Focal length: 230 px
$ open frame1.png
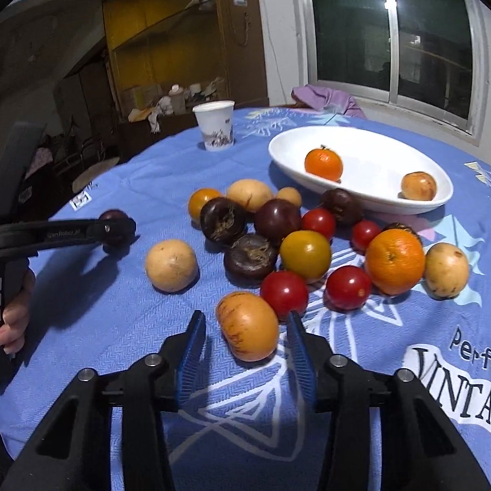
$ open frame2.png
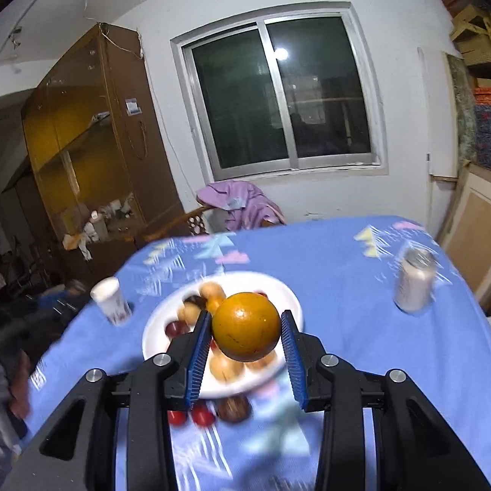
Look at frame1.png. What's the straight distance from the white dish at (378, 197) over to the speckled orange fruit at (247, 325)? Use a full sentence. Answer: The real-world distance between the white dish at (378, 197) and the speckled orange fruit at (247, 325) is approximately 15.4 cm.
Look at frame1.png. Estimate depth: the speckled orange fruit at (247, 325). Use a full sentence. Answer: The distance from the camera to the speckled orange fruit at (247, 325) is 11.3 cm.
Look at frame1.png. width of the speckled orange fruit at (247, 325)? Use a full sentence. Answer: The speckled orange fruit at (247, 325) is roughly 3.0 cm across.
